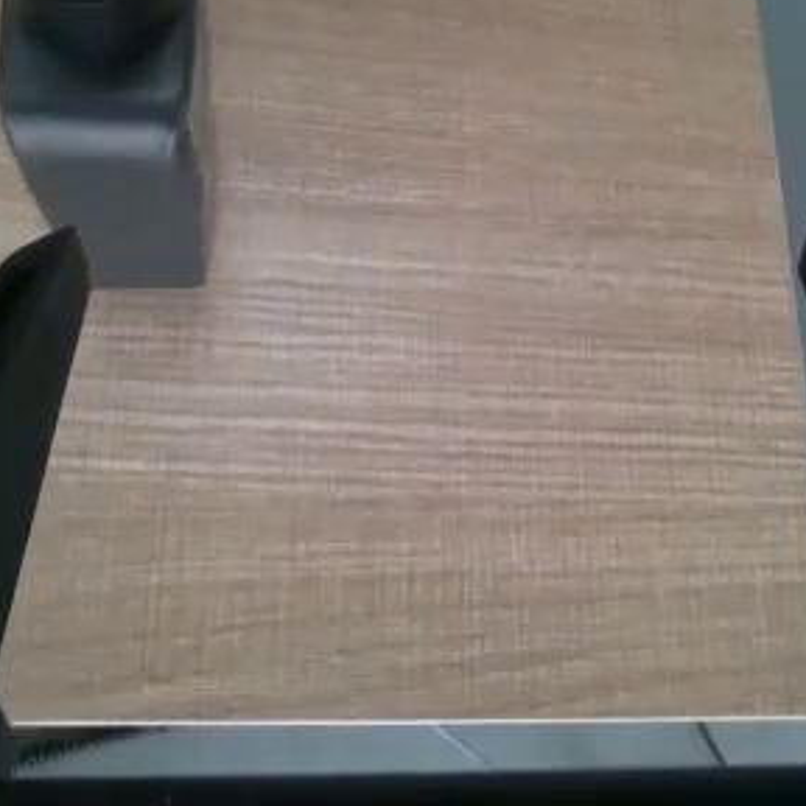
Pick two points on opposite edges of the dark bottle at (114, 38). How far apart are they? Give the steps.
Real size ≈ 3.7 cm
Edges: (0, 57), (202, 24)
Apparent size = √((202 - 0)² + (57 - 24)²) = 205 px
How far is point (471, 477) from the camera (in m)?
0.26
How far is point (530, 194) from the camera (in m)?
0.29
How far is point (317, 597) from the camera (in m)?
0.24
